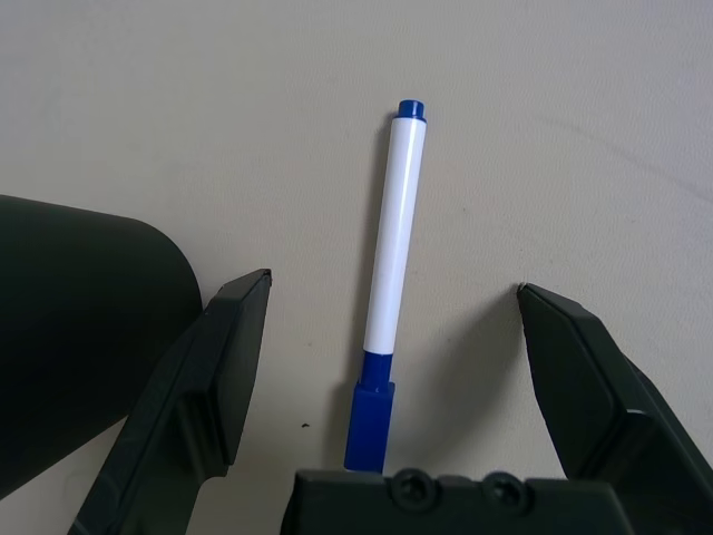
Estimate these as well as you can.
**Question:** Guess how far the marker @ (390, 255) is from the lens. In meters, please. Round it.
**Answer:** 0.12 m.

**Question:** Is it more than 0.08 m from the camera to point (292, 241)? Return a boolean.
**Answer:** True

**Question:** distance camera point (680, 373)
In meters, please. Round it.
**Answer:** The camera is 0.12 m from point (680, 373).

